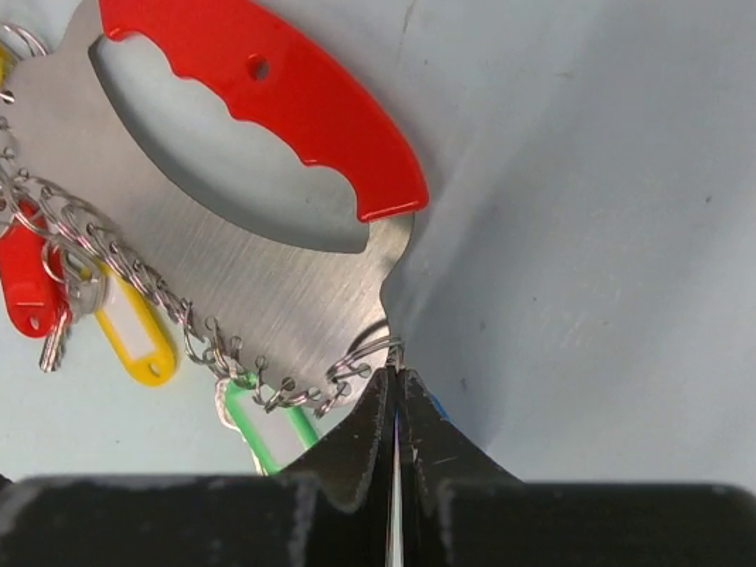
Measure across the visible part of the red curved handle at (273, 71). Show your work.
True size ≈ 2.9 cm
Endpoints: (239, 119), (300, 34)
Apparent size = √((300 - 239)² + (119 - 34)²) = 105 px
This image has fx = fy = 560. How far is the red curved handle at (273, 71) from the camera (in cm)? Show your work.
Depth = focal length × true size / apparent size = 560 × 2.9 / 105 = 15.5 cm
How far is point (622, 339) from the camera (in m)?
0.17
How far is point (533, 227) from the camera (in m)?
0.16
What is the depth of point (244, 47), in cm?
15.4
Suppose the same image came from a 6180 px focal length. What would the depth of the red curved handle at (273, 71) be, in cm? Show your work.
Depth = focal length × true size / apparent size = 6180 × 2.9 / 105 = 170.7 cm
